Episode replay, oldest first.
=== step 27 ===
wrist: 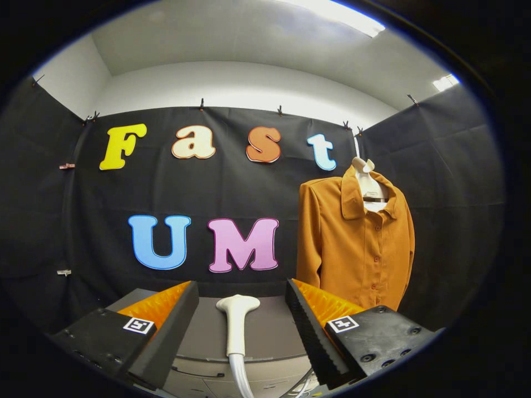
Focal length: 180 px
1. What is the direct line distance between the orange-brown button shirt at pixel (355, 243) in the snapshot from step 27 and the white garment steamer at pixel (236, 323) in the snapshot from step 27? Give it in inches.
13.9 inches
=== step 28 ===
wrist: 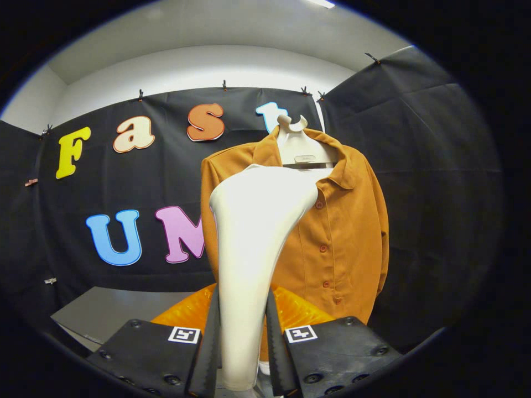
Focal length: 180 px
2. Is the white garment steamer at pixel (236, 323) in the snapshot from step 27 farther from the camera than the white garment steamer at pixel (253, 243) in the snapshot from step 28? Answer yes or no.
Yes
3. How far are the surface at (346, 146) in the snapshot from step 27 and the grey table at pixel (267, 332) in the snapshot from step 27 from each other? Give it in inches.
53.9 inches
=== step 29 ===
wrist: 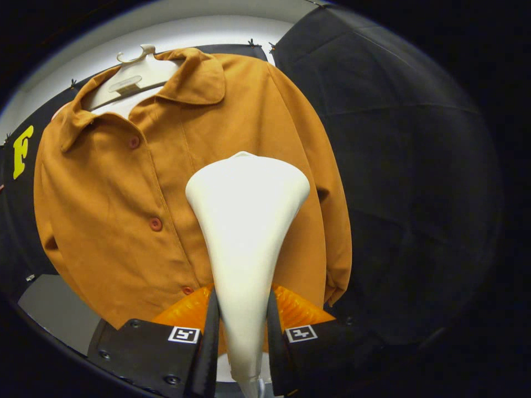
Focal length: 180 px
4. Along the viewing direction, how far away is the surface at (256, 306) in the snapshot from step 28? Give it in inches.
3.9 inches
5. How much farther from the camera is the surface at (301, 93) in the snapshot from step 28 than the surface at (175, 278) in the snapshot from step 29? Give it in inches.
36.9 inches
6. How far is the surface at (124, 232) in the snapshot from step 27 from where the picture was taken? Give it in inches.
27.1 inches
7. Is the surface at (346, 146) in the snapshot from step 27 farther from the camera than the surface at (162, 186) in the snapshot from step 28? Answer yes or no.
Yes
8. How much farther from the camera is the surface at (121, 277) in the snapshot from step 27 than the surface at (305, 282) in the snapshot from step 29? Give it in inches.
17.3 inches
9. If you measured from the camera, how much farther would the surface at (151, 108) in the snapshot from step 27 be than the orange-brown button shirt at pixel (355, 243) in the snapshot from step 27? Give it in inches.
16.8 inches
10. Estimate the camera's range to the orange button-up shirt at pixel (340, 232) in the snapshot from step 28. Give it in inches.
13.7 inches
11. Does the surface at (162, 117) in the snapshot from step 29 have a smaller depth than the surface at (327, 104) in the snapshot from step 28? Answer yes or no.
Yes
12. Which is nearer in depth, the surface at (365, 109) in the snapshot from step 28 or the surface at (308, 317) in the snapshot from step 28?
The surface at (308, 317) in the snapshot from step 28
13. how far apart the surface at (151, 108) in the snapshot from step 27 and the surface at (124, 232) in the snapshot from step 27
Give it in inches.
34.2 inches
